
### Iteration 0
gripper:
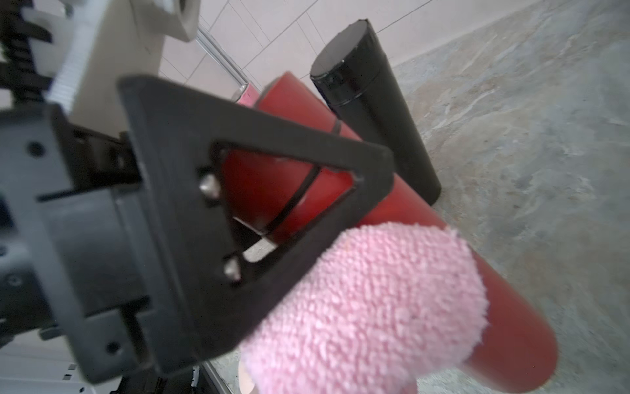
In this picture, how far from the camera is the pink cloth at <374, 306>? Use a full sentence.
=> From the viewpoint of this photo, the pink cloth at <374, 306> is 53 millimeters away.

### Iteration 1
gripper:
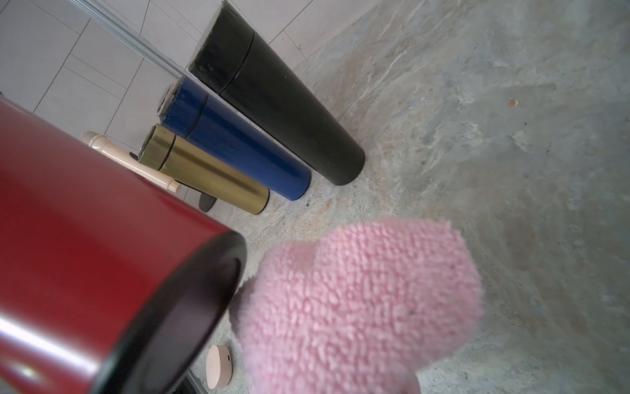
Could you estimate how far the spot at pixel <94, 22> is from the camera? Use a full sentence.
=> In this image, the depth of the spot at pixel <94, 22> is roughly 640 millimeters.

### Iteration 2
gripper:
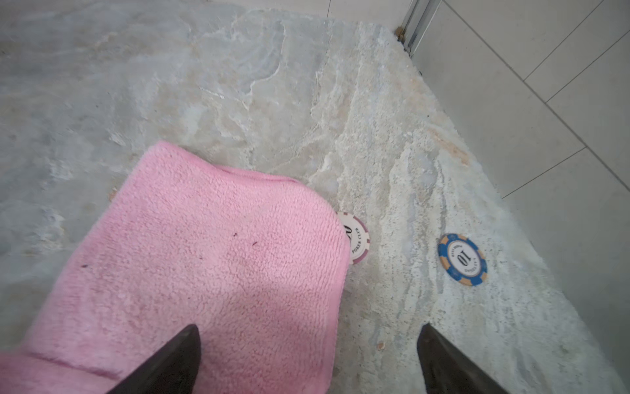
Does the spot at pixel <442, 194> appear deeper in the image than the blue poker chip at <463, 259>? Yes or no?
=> yes
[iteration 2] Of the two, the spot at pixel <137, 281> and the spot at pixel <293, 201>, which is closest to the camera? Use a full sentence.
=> The nearer to the camera, of the spot at pixel <137, 281> and the spot at pixel <293, 201>, is the spot at pixel <137, 281>.
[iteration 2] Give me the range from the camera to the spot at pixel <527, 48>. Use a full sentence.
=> In camera coordinates, the spot at pixel <527, 48> has a depth of 223 millimeters.
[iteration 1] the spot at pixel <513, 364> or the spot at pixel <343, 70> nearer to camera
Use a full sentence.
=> Of the two, the spot at pixel <513, 364> and the spot at pixel <343, 70>, the one nearest the camera is the spot at pixel <513, 364>.
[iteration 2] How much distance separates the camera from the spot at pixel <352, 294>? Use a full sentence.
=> The distance from the camera to the spot at pixel <352, 294> is 159 millimeters.
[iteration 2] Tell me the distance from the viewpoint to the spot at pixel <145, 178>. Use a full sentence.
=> The distance from the camera to the spot at pixel <145, 178> is 163 millimeters.
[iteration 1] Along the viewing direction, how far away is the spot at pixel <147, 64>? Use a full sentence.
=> The picture puts the spot at pixel <147, 64> at a depth of 728 millimeters.
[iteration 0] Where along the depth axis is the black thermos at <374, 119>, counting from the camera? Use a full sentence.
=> Measured from the camera, the black thermos at <374, 119> is 217 millimeters away.
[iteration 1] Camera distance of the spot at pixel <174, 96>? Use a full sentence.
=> The distance between the lens and the spot at pixel <174, 96> is 251 millimeters.
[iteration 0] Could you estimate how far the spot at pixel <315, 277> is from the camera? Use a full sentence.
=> Along the camera's viewing axis, the spot at pixel <315, 277> is 61 millimeters out.
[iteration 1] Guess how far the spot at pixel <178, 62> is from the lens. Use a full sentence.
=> The distance from the camera to the spot at pixel <178, 62> is 716 millimeters.
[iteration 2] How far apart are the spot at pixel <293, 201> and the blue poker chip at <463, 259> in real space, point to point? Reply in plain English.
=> Straight-line distance, the spot at pixel <293, 201> to the blue poker chip at <463, 259>: 157 millimeters.
